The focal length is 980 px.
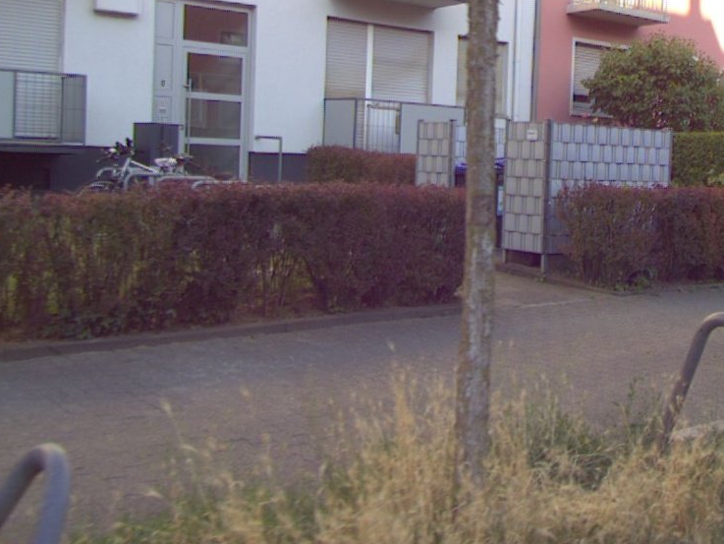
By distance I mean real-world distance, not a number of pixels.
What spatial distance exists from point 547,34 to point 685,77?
302 cm

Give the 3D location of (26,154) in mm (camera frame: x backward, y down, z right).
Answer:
(-13773, -1560, -4544)

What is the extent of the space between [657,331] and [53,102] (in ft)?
31.1

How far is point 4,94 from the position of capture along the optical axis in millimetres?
12555

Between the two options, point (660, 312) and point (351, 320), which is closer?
point (351, 320)

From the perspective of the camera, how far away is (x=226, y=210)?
7102 mm

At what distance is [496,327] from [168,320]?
256 centimetres

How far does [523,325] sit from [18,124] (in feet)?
28.3

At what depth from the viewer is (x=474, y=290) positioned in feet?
30.7

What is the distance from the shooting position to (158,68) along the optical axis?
1473 centimetres

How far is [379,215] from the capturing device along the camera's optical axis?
311 inches

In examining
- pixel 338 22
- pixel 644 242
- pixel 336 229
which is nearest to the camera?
pixel 336 229

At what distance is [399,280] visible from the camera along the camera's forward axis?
27.9ft

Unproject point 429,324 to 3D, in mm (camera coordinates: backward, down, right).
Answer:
(-7877, 397, 562)

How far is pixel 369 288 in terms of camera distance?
813 cm

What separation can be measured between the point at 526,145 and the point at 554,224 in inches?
36.5

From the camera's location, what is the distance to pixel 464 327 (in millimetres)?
7855

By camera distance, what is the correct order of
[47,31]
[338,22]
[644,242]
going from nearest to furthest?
[644,242] < [47,31] < [338,22]

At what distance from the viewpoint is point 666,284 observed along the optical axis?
10.1m

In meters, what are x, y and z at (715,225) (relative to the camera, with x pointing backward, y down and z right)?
(-10.45, -0.48, 3.92)

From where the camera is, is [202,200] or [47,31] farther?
[47,31]

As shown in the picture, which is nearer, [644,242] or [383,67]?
[644,242]

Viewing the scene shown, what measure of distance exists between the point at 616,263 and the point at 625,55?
8.92 meters
